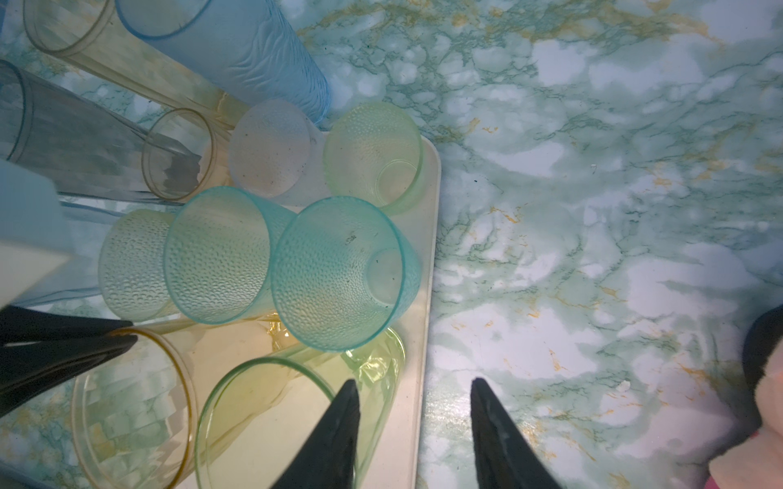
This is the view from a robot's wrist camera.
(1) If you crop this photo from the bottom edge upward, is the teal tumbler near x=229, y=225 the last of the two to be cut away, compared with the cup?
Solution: No.
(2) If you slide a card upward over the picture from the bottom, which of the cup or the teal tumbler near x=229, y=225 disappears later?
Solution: The cup.
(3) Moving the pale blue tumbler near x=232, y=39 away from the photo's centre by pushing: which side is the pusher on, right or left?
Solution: Right.
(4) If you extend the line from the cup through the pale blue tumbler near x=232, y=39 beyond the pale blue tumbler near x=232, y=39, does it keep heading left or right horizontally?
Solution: Left.
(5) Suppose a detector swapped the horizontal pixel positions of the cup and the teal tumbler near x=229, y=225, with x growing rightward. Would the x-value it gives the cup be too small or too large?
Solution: Too small.
